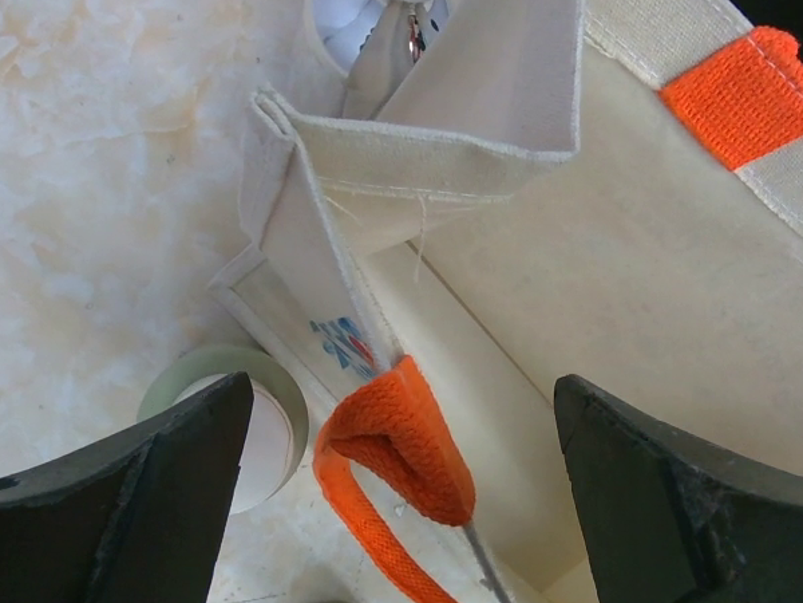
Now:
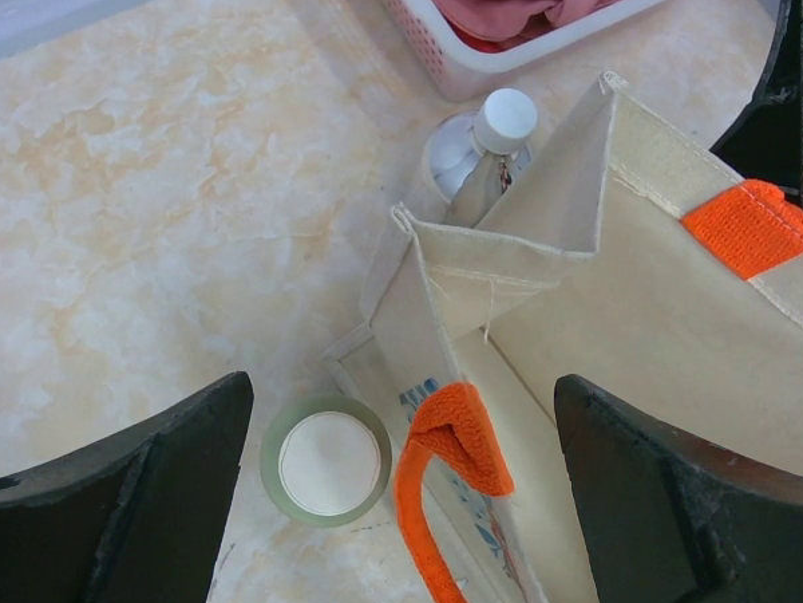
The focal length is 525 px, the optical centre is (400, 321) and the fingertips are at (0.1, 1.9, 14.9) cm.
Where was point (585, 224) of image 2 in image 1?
[556, 106]
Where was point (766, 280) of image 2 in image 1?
[757, 170]
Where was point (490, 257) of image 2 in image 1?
[419, 166]
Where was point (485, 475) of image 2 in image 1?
[440, 499]
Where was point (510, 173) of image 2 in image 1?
[423, 31]
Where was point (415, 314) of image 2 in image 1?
[315, 245]
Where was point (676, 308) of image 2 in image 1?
[636, 206]
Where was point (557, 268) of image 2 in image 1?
[519, 177]
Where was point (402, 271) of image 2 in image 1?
[287, 191]
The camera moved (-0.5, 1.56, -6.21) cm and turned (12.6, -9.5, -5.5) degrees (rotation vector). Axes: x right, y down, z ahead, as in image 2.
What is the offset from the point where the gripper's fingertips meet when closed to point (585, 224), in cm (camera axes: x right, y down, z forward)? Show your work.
Match in image 1: (556, 106)
Lens distortion: small
Corrected for the turn = (556, 106) rotated by (-12.6, 9.5, 5.5) degrees = (659, 242)
Disparity in x = 659 - 585 = 74 px
Pixels from centre = 659 - 400 = 259 px
Depth = (focal length * move right - pixels from centre * move ahead) / disparity = (525 * (-0.5) - 259 * (-6.21)) / 74 = (-262.5 - (-1608.39)) / 74 = 1345.89 / 74 = 18.2 cm
Right of the camera = (x - centre x) * depth / focal length = (585 - 400) * 18.2 / 525 = 6.4 cm
Down from the camera = (y - centre y) * depth / focal length = (224 - 321) * 18.2 / 525 = -3.4 cm
Offset = (right, down, depth) - fingertips = (6.4, -3.4, 18.2) - (0.1, 1.9, 14.9) = (6.3, -5.3, 3.3) cm
Would closing now pinch that exact spot? no
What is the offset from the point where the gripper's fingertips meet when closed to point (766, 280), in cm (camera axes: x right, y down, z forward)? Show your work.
Match in image 1: (757, 170)
Lens distortion: small
Corrected for the turn = (757, 170) rotated by (-12.6, 9.5, 5.5) degrees = (895, 319)
Disparity in x = 895 - 766 = 129 px
Pixels from centre = 895 - 400 = 495 px
Depth = (focal length * move right - pixels from centre * move ahead) / disparity = (525 * (-0.5) - 495 * (-6.21)) / 129 = (-262.5 - (-3073.95)) / 129 = 2811.45 / 129 = 21.8 cm
Right of the camera ≈ 15.4 cm
Down from the camera ≈ -1.7 cm
Offset = (right, down, depth) - fingertips = (15.4, -1.7, 21.8) - (0.1, 1.9, 14.9) = (15.3, -3.6, 6.9) cm
Would closing now pinch that exact spot? no
